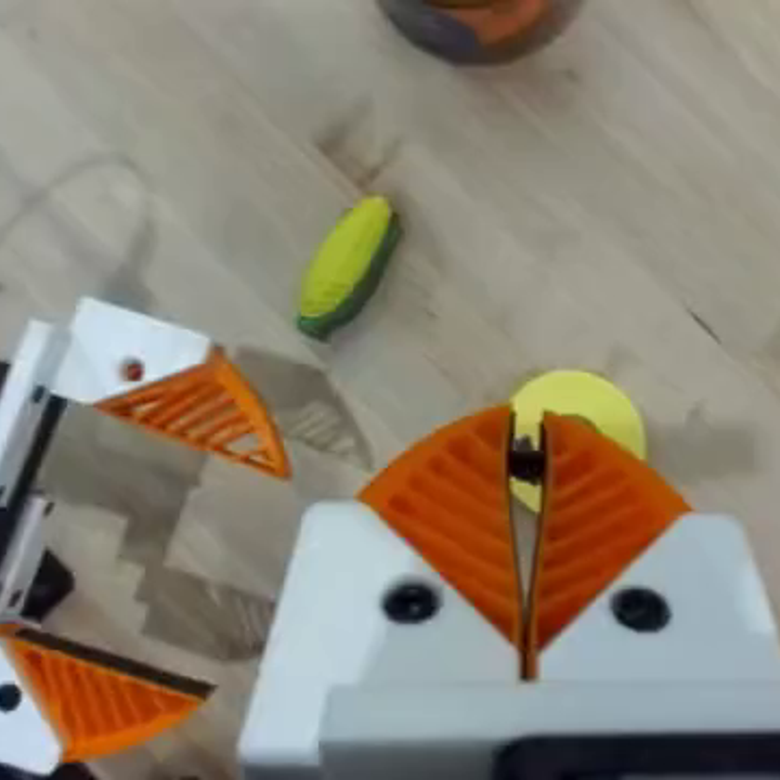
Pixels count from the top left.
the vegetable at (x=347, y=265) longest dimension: 3.6 inches.
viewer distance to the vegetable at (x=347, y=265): 17.8 inches.
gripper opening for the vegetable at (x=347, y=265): 1.5 inches.
